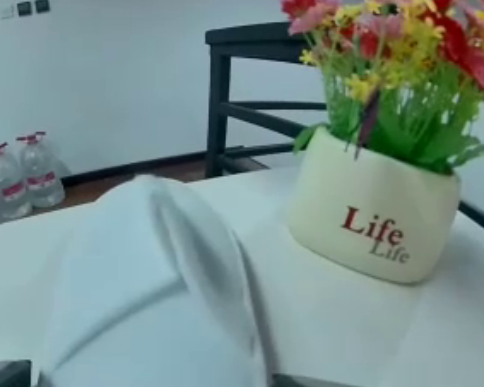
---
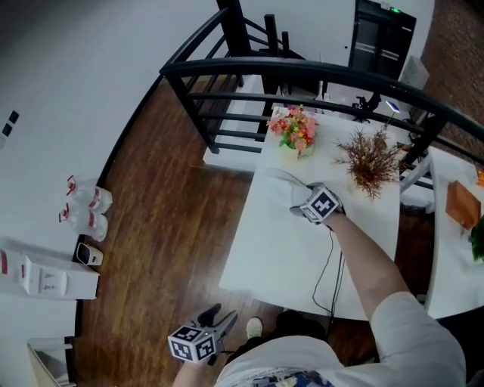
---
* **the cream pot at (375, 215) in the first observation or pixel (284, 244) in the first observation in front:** The cream pot at (375, 215) in the first observation.
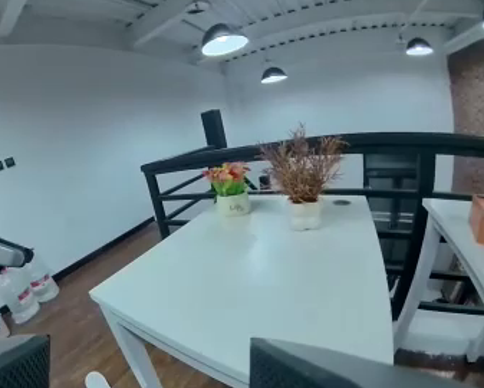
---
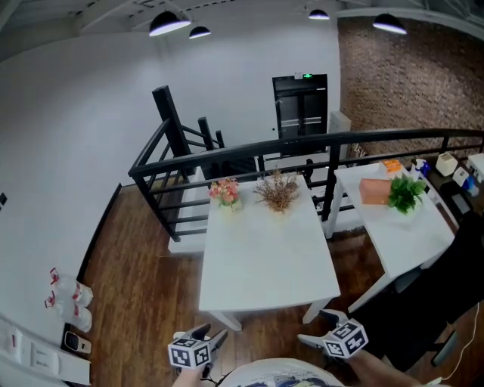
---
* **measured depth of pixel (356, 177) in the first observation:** 185 mm.
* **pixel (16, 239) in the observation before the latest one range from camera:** 1290 mm.
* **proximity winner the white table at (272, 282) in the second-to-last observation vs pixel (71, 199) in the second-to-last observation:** The white table at (272, 282) in the second-to-last observation.
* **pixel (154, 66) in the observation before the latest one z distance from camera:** 3421 mm.
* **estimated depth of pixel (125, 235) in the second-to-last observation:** 2662 mm.
